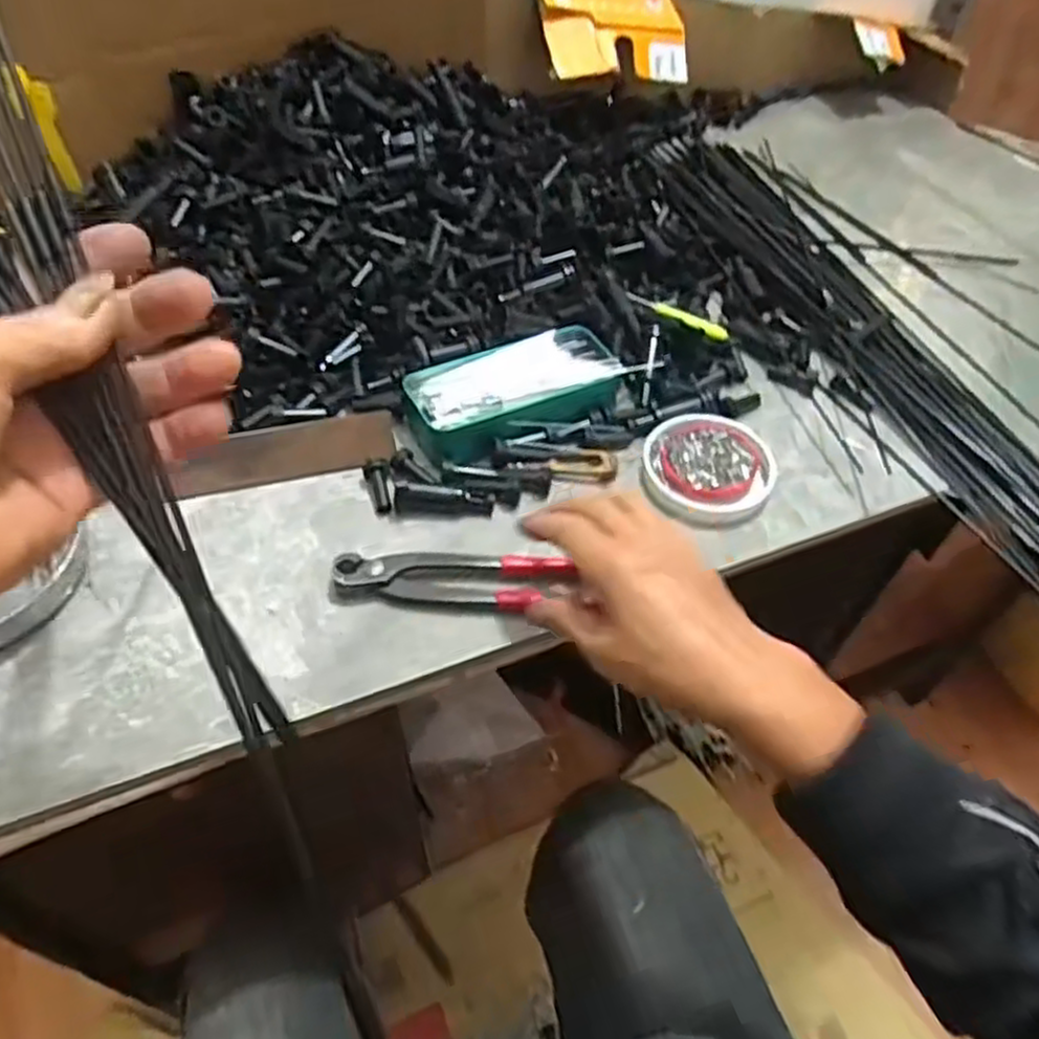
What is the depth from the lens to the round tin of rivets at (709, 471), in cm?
53.9
